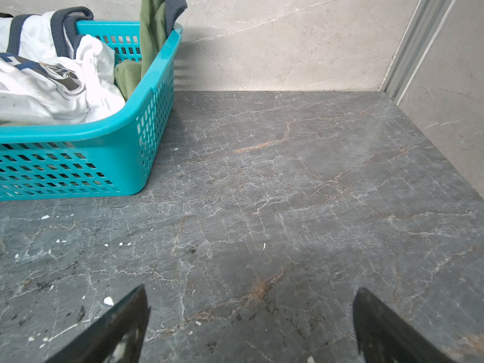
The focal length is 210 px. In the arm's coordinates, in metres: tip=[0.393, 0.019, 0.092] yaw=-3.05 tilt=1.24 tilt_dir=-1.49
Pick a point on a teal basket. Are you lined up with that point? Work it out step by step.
Teal basket: at (94, 158)
Going straight down, the gripper lands at: (247, 334)
Error right in the image ≈ -0.131 m
Error up in the image ≈ 0.106 m
Image right, in the arm's axes = (cos(yaw), sin(yaw)) = (cos(-3.05), sin(-3.05)) = (-0.996, -0.091)
Image up, in the arm's axes = (-sin(yaw), cos(yaw)) = (0.091, -0.996)
Move = error right × image right + error up × image up = -0.131 × (-0.996, -0.091) + 0.106 × (0.091, -0.996) = (0.140, -0.094) m
New position = tip + move = (0.393, 0.019) + (0.140, -0.094) = (0.533, -0.075) m
Length of the move = √(0.140² + (-0.094)²) = 0.169 m
Lined up (within 0.02 m)? 0.169 ≥ 0.02, so no
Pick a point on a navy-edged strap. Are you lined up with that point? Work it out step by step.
Navy-edged strap: at (61, 19)
Going straight down, the gripper lands at: (247, 334)
Error right in the image ≈ -0.260 m
Error up in the image ≈ 0.321 m
Image right, in the arm's axes = (cos(yaw), sin(yaw)) = (cos(-3.05), sin(-3.05)) = (-0.996, -0.091)
Image up, in the arm's axes = (-sin(yaw), cos(yaw)) = (0.091, -0.996)
Move = error right × image right + error up × image up = -0.260 × (-0.996, -0.091) + 0.321 × (0.091, -0.996) = (0.288, -0.296) m
New position = tip + move = (0.393, 0.019) + (0.288, -0.296) = (0.681, -0.277) m
Length of the move = √(0.288² + (-0.296)²) = 0.413 m
Lined up (within 0.02 m)? 0.413 ≥ 0.02, so no
